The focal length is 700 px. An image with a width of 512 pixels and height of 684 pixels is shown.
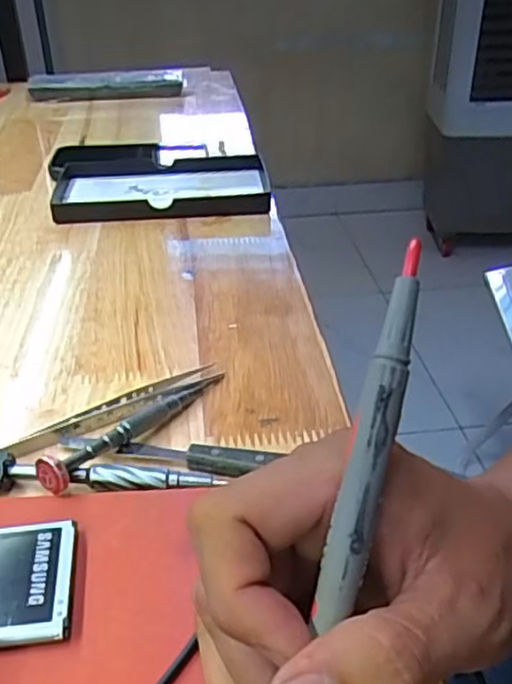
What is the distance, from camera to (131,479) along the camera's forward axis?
29.6 cm

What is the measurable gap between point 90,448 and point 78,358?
101mm

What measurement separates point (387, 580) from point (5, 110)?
2.869 ft

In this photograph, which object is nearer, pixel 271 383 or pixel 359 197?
pixel 271 383

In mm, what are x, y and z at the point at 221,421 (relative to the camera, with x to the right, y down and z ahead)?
(-17, 40, 344)

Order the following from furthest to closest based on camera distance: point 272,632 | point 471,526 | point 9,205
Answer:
point 9,205 > point 471,526 > point 272,632

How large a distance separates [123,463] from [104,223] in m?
0.302

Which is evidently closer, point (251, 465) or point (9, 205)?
point (251, 465)

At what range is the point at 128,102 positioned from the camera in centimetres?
91.7

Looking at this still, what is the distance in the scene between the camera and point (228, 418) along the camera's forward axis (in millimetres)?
346

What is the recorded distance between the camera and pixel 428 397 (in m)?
1.575

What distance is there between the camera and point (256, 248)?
20.61 inches

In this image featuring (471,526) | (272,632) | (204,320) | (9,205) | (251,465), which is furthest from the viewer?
(9,205)

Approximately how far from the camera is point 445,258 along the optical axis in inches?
94.28

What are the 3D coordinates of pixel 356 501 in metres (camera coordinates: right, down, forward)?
(0.025, 0.039, 0.172)

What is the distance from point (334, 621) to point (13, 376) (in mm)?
265

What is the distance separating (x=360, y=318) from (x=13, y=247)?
143.6 cm

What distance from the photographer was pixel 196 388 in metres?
0.361

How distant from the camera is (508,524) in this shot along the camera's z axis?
0.674 ft

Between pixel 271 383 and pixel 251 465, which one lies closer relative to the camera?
pixel 251 465

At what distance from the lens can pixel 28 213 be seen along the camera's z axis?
22.80 inches

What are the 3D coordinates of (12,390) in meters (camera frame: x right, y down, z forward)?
(-0.131, 0.026, 0.369)

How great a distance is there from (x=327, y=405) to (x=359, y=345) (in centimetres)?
143.2
